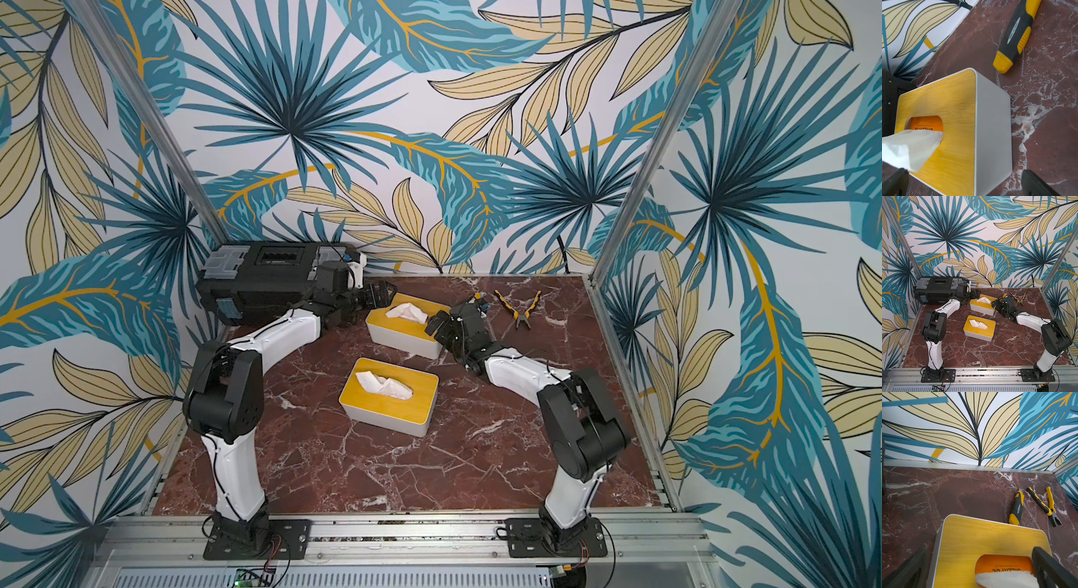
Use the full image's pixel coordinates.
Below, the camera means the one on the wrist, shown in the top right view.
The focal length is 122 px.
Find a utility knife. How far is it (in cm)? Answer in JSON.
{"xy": [1016, 35], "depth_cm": 17.9}
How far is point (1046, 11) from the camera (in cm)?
17.5
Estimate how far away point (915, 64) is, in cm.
43.8
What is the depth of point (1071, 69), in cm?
14.7
